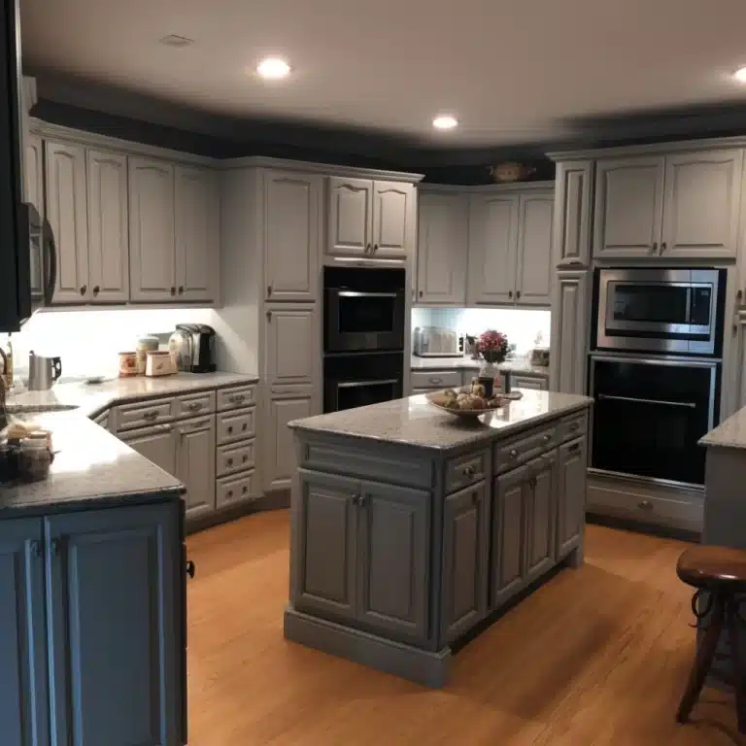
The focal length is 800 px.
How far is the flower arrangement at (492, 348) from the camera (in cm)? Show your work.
Endpoints: (493, 329), (493, 363)
Real span ≈ 17.0 cm
Span in pixels = 363 - 329 = 34 px
Depth = focal length · real span / span in pixels = 800 · 17.0 / 34 = 400.0 cm
